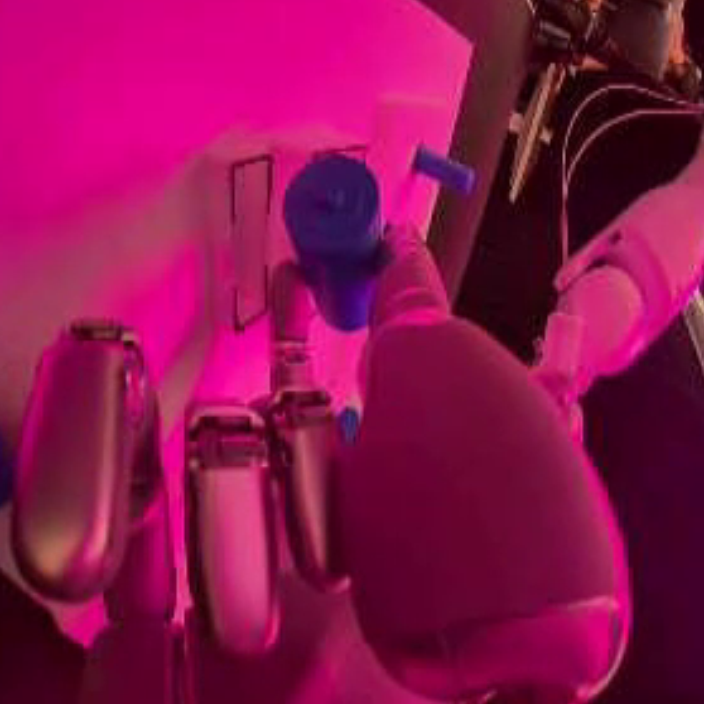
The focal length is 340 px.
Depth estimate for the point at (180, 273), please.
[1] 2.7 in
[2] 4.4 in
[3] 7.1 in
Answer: [2]
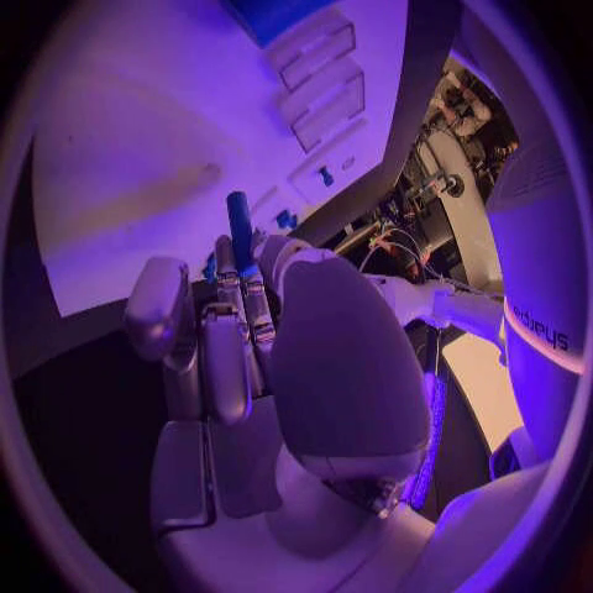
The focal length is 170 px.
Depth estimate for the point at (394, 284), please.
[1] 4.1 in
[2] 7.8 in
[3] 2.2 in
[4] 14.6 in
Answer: [4]
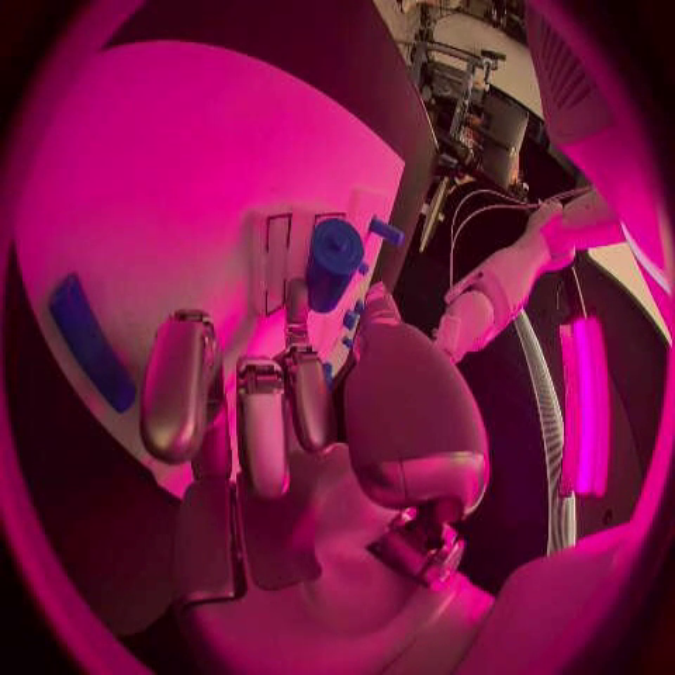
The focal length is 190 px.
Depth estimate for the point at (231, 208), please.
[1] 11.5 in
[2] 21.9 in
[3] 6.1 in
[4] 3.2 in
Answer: [4]
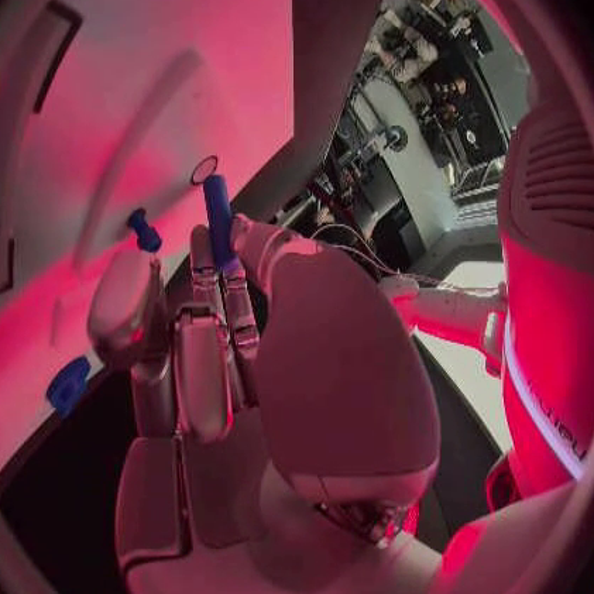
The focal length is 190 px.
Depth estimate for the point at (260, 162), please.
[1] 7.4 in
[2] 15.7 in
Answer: [1]
